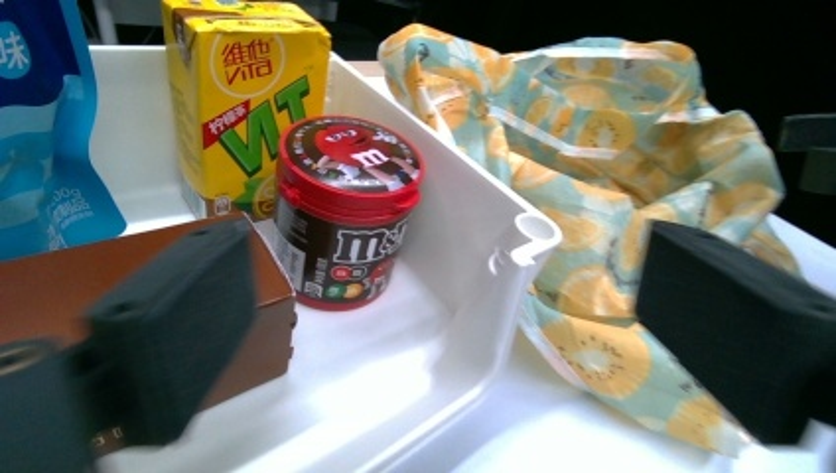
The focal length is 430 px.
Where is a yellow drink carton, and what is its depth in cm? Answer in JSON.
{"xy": [247, 48], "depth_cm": 18.2}
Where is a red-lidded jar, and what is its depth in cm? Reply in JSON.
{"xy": [349, 172], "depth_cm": 17.3}
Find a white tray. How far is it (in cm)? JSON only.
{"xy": [395, 363], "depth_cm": 20.0}
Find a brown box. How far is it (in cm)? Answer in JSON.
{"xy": [54, 282], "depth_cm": 12.8}
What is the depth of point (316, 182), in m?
0.17
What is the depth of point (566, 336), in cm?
18.9
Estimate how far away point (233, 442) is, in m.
0.16
